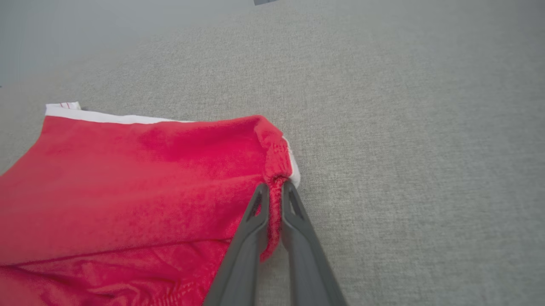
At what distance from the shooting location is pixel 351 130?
0.461 feet

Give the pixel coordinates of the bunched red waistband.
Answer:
(274, 180)

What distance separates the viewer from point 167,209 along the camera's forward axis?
11.9cm

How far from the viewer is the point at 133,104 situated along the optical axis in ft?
0.678

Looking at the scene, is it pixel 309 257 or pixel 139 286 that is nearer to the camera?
pixel 309 257

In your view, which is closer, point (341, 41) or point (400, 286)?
point (400, 286)

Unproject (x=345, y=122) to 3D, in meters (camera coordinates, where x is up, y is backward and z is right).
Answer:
(0.034, -0.144, 0.051)

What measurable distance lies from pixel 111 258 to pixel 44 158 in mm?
139

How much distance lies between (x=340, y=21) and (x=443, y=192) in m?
0.189

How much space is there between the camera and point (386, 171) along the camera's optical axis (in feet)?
0.406

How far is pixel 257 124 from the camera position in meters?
0.139

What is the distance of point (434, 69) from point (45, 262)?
0.948 feet

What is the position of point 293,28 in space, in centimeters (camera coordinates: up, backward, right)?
(15.0, -21.7, 2.3)

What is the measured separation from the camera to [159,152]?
15.7 cm

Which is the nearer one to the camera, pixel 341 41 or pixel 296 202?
pixel 296 202

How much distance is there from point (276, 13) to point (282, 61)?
10.7cm

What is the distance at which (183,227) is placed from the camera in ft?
0.379

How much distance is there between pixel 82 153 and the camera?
174 millimetres
